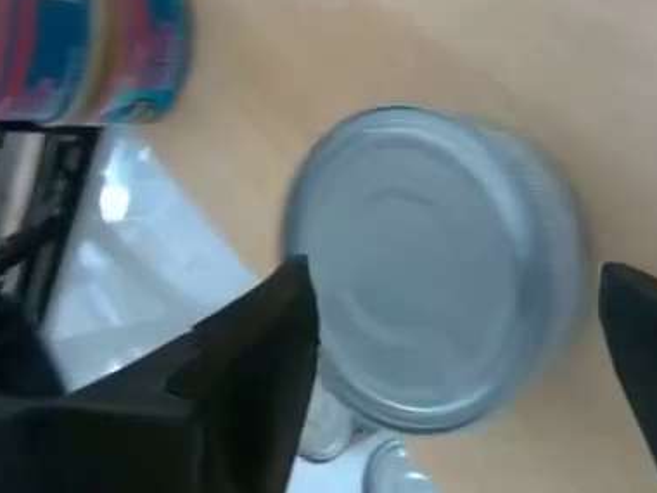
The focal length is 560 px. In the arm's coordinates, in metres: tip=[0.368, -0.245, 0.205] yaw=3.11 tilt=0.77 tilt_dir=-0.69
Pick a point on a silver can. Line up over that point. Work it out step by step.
Silver can: pixel (433, 289)
Where the gripper would land: (499, 279)
Error right in the image ≈ -0.016 m
Error up in the image ≈ -0.003 m
Image right, in the arm's axes = (cos(yaw), sin(yaw)) = (cos(3.11), sin(3.11)) = (-1.000, 0.032)
Image up, in the arm's axes = (-sin(yaw), cos(yaw)) = (-0.032, -1.000)
Move = error right × image right + error up × image up = -0.016 × (-1.000, 0.032) + (-0.003) × (-0.032, -1.000) = (0.016, 0.002) m
Goal = tip + move = (0.368, -0.245) + (0.016, 0.002) = (0.384, -0.243) m
Length of the move = √(0.016² + 0.002²) = 0.016 m
Lined up to begin with (within 0.02 m)? 0.016 < 0.02, so yes
